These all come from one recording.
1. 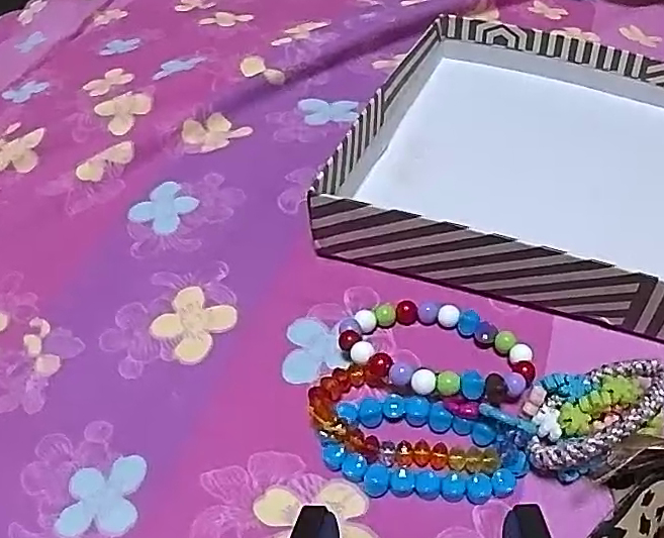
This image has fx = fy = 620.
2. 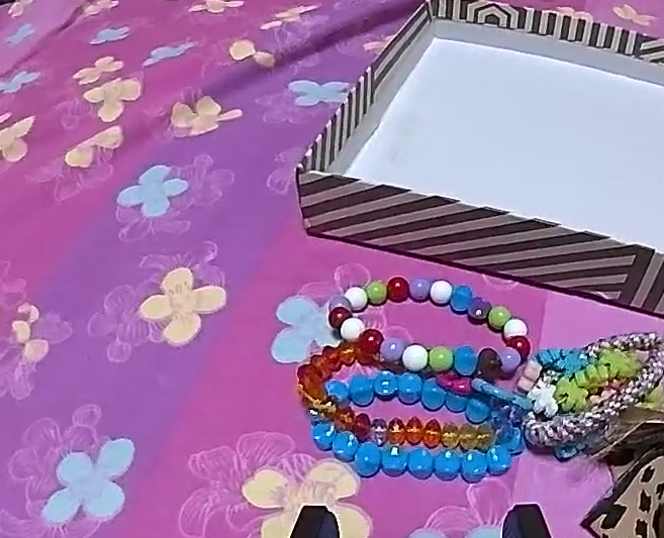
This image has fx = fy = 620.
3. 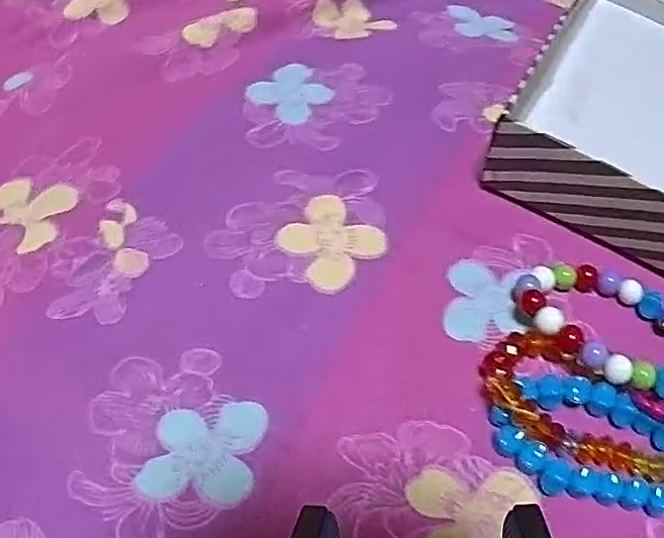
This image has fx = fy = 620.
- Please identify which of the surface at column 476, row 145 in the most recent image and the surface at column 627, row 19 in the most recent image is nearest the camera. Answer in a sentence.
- Out of the surface at column 476, row 145 in the most recent image and the surface at column 627, row 19 in the most recent image, closest to the camera is the surface at column 476, row 145 in the most recent image.
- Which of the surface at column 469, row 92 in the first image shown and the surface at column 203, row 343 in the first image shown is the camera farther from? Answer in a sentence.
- Ranking the surface at column 469, row 92 in the first image shown and the surface at column 203, row 343 in the first image shown by depth, the farther comes out as the surface at column 469, row 92 in the first image shown.
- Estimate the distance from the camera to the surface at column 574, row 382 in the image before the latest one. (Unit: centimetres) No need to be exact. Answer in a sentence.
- The z-distance from the camera to the surface at column 574, row 382 in the image before the latest one is 21cm.
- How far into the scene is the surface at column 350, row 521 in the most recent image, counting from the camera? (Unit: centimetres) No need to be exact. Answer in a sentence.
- The surface at column 350, row 521 in the most recent image appears at a camera distance of 17cm.
